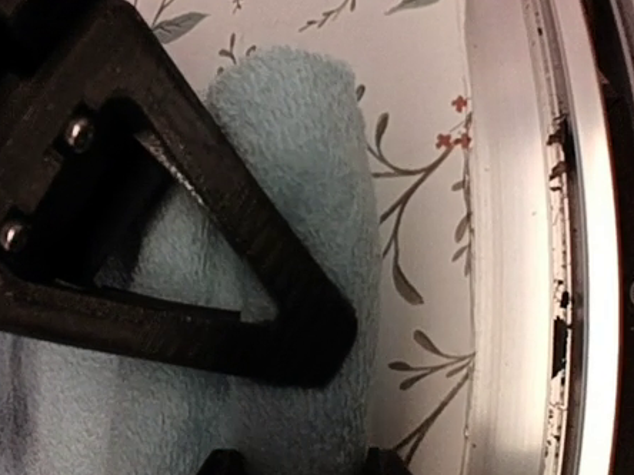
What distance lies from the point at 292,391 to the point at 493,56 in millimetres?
94

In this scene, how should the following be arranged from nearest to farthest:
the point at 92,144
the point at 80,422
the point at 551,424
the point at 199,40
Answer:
1. the point at 92,144
2. the point at 551,424
3. the point at 80,422
4. the point at 199,40

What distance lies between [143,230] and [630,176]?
0.124 metres

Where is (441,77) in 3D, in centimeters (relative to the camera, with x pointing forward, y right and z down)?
(11.7, 3.2, -4.1)

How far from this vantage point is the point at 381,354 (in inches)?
4.35

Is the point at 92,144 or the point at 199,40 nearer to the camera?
the point at 92,144

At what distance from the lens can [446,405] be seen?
103 mm

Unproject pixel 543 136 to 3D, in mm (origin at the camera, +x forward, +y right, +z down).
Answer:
(110, 56, -25)

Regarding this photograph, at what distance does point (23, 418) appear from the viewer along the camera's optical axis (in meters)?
0.138

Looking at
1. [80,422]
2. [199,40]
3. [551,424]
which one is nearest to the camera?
[551,424]

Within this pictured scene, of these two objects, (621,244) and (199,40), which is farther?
(199,40)

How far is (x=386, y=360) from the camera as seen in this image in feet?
0.361

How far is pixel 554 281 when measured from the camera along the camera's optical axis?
107mm

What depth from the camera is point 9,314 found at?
73 millimetres

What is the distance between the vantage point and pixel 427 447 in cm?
10.2

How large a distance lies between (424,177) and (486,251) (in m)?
0.023

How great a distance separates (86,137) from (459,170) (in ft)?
0.267

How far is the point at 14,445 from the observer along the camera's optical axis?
0.454 feet

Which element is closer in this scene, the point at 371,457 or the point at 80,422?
the point at 371,457

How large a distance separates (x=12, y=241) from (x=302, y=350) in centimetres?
5.8

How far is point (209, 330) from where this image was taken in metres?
0.088

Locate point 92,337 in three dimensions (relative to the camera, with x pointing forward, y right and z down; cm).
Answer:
(8.0, -4.0, 1.8)

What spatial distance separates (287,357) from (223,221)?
0.095 ft
